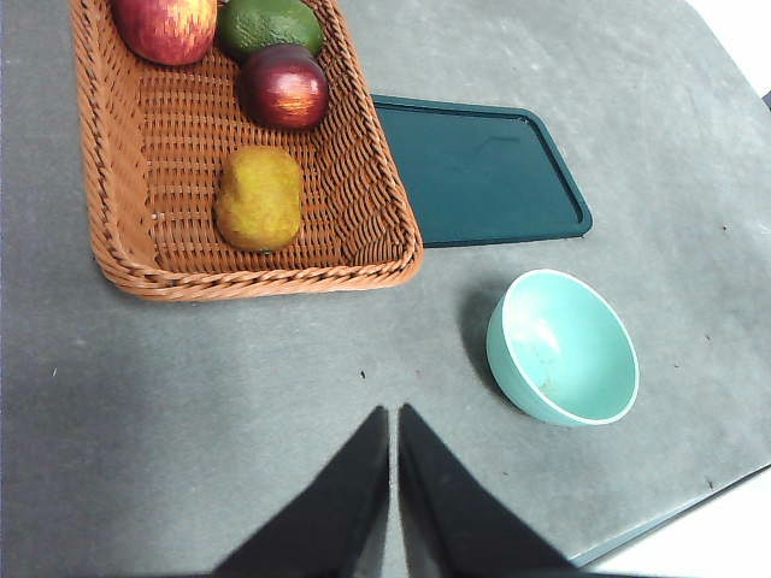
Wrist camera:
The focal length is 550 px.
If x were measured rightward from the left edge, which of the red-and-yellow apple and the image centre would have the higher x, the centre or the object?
The centre.
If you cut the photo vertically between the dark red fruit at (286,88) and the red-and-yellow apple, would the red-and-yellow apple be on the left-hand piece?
Yes.
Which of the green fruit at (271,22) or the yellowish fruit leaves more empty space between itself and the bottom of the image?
The green fruit.
